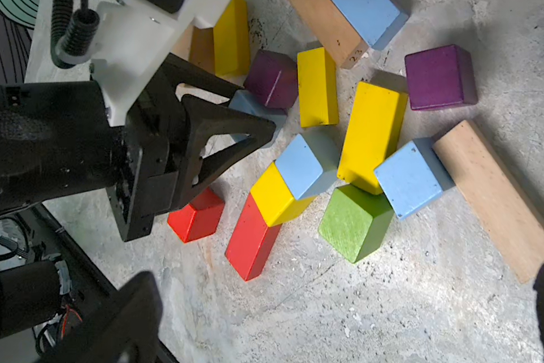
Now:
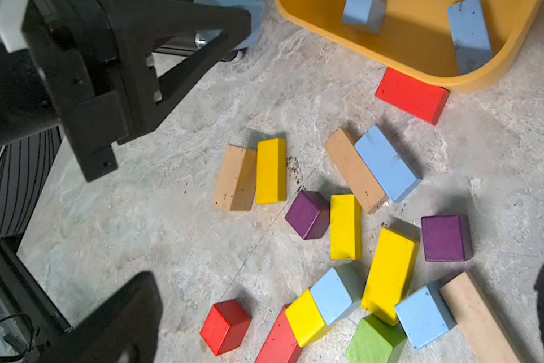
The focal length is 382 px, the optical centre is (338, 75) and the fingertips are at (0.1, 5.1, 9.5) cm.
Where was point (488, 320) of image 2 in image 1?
[497, 176]
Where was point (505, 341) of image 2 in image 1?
[519, 199]
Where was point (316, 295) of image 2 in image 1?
[282, 169]
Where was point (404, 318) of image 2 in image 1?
[385, 183]
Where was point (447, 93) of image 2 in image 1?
out of view
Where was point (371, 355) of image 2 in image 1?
[348, 228]
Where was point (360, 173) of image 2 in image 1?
[330, 19]
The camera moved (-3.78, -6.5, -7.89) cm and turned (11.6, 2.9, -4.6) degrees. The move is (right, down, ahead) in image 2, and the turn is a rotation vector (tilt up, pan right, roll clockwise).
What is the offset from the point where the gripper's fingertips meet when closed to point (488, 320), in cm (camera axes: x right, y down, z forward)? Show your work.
Match in image 1: (497, 176)
Lens distortion: small, but non-square pixels can throw off triangulation
Estimated depth ≈ 26.3 cm
Right of the camera ≈ 10.3 cm
Down from the camera ≈ 15.8 cm
From the fingertips = (right, down, depth) - fingertips = (10.3, 15.8, 26.3) - (0.1, 5.1, 9.5) = (10.2, 10.7, 16.8) cm
Between the fingers? no
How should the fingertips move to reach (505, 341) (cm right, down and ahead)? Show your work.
Match in image 1: (519, 199)
Lens distortion: small, but non-square pixels can throw off triangulation
Estimated depth ≈ 25.5 cm
Right of the camera ≈ 11.2 cm
Down from the camera ≈ 16.6 cm
From the fingertips = (right, down, depth) - fingertips = (11.2, 16.6, 25.5) - (0.1, 5.1, 9.5) = (11.1, 11.5, 16.0) cm
Between the fingers? no
